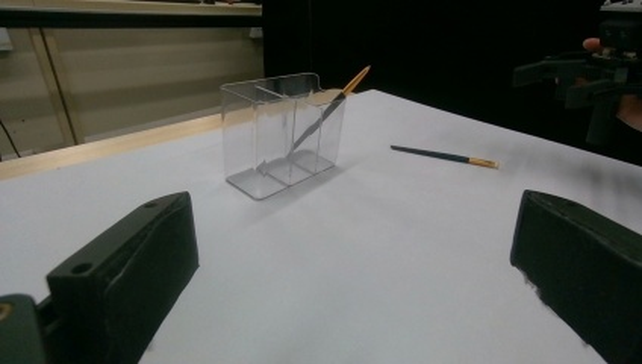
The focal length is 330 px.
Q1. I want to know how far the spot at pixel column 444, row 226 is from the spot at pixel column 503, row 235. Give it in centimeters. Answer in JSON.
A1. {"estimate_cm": 5.7}

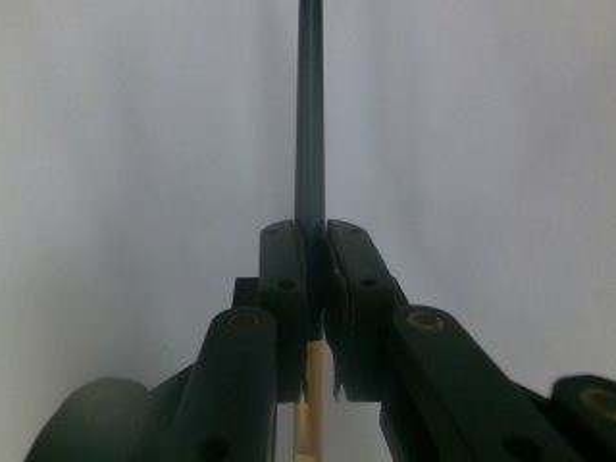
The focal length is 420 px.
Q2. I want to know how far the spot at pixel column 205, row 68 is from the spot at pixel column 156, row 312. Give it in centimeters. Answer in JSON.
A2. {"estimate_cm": 9.2}

